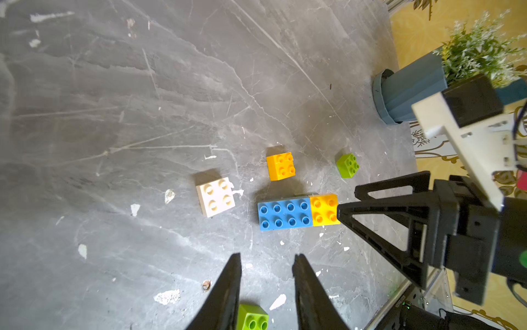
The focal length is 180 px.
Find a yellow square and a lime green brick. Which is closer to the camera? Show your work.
Yellow square: at (324, 203), depth ≈ 22.9 cm
Lime green brick: at (348, 166), depth ≈ 32.6 cm
Compare the depths: 22.9 < 32.6
Answer: yellow square
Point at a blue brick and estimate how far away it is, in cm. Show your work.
Position in the image: (286, 213)
Edge pixels: (258, 216), (311, 211)
Size in the image = √((311 − 258)² + (216 − 211)²) = 53 px
True size ≈ 6.3 cm
Depth = focal length × true size ÷ size in the image = 180 × 6.3 ÷ 53 = 21.4 cm
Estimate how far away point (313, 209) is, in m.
0.226
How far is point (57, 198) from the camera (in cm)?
14.4
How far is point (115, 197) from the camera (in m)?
0.163
